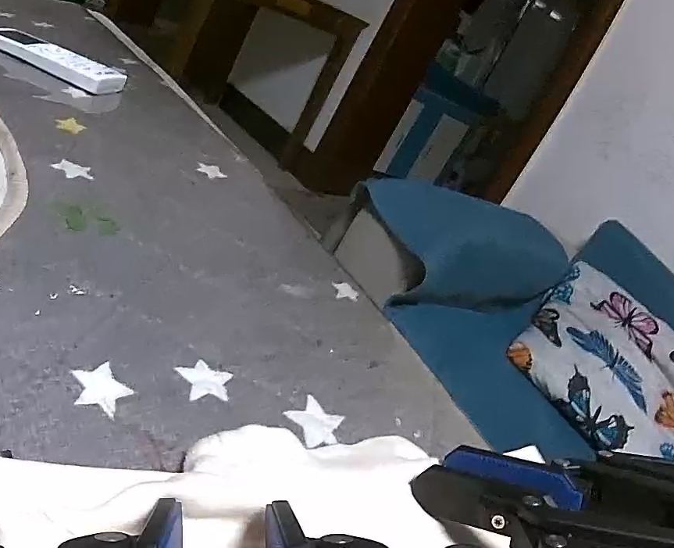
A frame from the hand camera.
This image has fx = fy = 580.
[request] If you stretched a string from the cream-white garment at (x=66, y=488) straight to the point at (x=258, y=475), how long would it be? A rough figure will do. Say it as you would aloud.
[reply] Six centimetres
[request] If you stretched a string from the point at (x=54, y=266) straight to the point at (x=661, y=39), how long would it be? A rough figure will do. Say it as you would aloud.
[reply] One hundred eighty-seven centimetres
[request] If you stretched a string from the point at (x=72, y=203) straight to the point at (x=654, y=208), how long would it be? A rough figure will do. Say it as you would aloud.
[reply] One hundred sixty-seven centimetres
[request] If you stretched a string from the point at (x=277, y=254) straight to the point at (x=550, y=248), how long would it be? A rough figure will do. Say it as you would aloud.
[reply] One hundred twenty-six centimetres
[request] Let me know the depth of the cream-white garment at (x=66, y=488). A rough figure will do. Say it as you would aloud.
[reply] Fourteen centimetres
